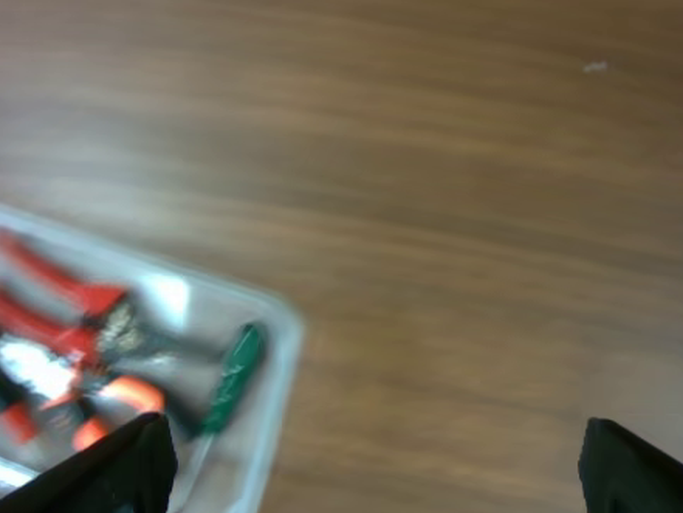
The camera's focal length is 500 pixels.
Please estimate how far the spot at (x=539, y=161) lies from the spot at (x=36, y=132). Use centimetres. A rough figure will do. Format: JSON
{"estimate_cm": 34}
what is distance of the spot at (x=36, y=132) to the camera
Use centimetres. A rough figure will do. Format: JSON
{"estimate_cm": 35}
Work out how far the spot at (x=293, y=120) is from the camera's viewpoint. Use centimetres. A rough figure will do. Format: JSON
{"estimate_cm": 34}
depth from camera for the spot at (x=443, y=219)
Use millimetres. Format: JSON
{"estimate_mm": 322}
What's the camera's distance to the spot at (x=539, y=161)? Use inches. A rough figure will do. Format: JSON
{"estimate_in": 13}
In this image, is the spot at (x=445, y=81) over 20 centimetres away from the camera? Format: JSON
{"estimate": true}
